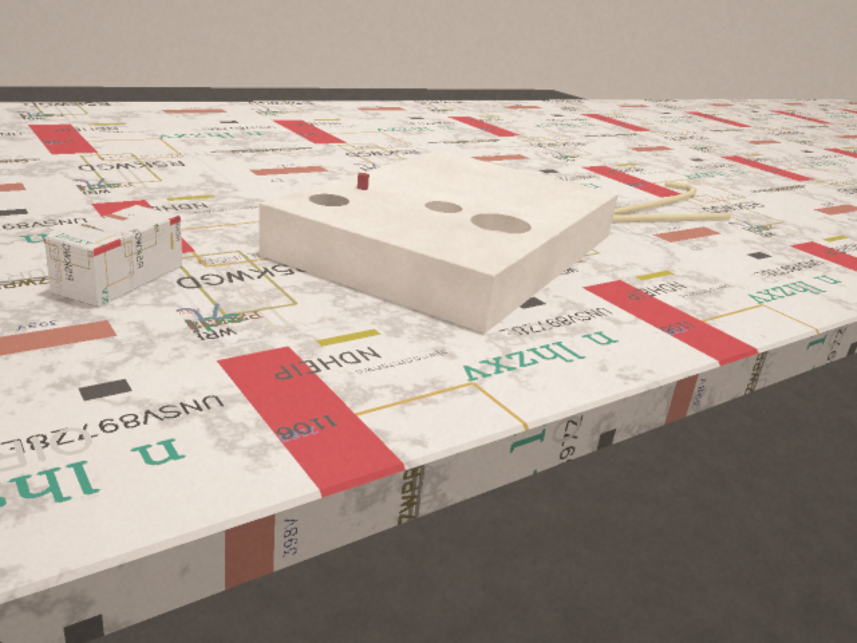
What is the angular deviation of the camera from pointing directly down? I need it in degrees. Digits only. 64
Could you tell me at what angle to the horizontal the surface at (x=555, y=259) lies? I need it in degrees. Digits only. 90
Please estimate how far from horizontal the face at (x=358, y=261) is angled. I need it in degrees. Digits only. 90
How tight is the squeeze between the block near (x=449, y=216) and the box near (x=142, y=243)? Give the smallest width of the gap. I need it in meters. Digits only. 0.047
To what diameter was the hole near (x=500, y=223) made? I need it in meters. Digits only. 0.037
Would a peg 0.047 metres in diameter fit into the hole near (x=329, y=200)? no
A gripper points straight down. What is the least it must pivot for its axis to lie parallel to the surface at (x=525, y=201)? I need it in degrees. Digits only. 90
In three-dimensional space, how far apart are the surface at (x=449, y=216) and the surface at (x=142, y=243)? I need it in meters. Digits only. 0.173
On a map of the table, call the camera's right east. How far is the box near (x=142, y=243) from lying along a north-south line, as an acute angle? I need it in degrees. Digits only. 18
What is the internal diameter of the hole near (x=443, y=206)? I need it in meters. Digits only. 0.024
